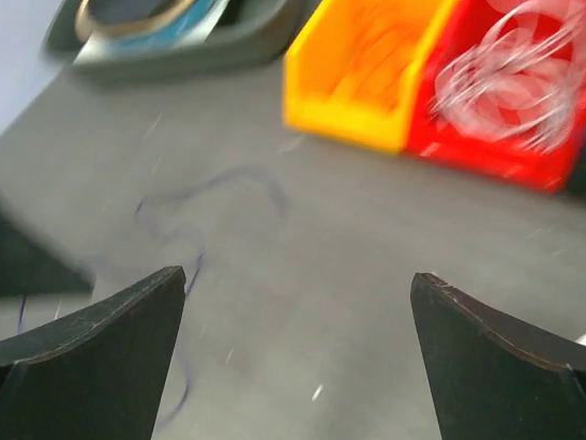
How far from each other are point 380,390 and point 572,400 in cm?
25.6

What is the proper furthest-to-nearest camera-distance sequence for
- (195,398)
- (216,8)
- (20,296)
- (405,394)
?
(216,8) → (195,398) → (405,394) → (20,296)

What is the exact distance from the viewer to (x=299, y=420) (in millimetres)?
303

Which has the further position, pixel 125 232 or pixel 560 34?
pixel 125 232

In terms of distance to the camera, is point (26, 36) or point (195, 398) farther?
point (26, 36)

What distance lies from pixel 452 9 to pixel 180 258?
1.069 ft

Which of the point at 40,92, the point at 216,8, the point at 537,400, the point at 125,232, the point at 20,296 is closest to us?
the point at 537,400

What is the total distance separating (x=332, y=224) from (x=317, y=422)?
0.161m

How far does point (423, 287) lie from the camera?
0.133 meters

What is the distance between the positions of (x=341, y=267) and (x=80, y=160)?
365 mm

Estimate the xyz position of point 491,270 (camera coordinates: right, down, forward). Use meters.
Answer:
(0.149, 0.038, 0.309)

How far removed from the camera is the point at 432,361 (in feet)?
0.404

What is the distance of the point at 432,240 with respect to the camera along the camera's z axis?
0.335 metres

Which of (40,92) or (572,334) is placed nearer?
(572,334)

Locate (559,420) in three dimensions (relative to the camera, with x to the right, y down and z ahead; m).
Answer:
(0.041, 0.031, 0.062)

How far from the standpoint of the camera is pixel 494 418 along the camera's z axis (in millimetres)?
83

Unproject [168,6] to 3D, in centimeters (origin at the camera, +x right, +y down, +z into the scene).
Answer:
(-14.8, -25.5, 50.9)

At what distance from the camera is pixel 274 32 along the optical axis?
1.516ft

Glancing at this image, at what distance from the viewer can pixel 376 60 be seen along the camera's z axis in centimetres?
43.9

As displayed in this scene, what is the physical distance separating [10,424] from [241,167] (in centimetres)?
38.2

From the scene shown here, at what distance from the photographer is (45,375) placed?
70mm

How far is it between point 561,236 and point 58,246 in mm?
485

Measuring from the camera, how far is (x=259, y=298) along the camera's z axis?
359 millimetres
